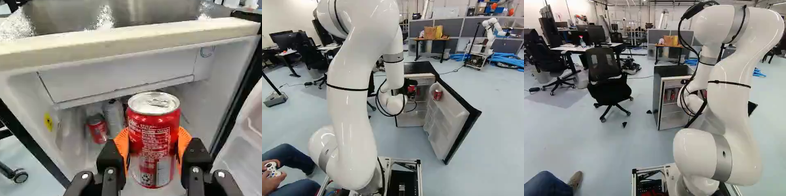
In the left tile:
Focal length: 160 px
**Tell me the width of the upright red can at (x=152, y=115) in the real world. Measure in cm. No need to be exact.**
5 cm

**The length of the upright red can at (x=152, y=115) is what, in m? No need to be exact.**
0.11 m

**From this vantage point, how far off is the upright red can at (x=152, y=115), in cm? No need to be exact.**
14 cm

